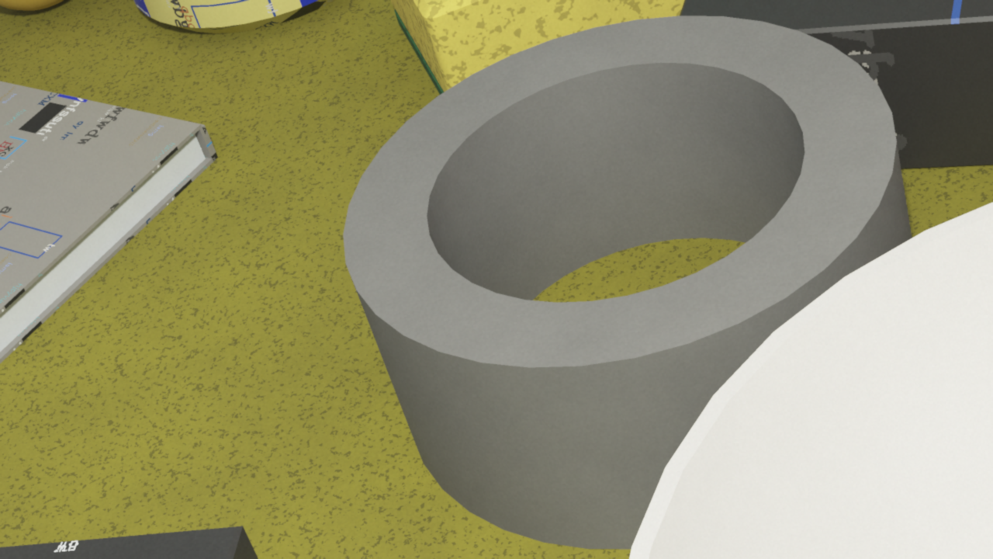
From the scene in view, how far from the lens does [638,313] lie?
1.187ft

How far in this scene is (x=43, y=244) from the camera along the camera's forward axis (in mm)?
496

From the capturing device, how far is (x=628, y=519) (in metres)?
0.38

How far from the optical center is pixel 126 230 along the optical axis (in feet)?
1.67

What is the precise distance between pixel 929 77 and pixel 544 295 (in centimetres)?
9.7

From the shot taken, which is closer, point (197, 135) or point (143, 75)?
point (197, 135)

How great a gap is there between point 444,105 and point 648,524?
5.96 inches

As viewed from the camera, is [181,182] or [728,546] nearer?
[728,546]

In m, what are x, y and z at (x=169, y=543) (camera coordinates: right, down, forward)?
(-0.056, 0.045, 0.345)

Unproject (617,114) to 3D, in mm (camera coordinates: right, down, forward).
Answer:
(26, -36, 433)

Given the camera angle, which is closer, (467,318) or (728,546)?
(728,546)

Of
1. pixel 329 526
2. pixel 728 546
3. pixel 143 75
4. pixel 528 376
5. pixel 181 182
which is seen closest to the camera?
pixel 728 546

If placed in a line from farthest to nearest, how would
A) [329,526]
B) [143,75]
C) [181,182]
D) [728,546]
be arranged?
[143,75]
[181,182]
[329,526]
[728,546]

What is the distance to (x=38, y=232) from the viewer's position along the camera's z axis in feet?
1.64

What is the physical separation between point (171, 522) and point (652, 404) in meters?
0.12

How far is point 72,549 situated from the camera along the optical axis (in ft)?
1.15

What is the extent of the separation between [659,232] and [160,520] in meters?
0.13

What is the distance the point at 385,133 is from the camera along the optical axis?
0.52 metres

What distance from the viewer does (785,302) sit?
1.166 ft

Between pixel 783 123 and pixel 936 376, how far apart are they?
0.274 feet

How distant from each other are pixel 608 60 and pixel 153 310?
0.432 feet

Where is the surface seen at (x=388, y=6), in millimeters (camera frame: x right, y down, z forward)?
(-31, -77, 567)

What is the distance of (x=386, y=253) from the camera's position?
15.55 inches
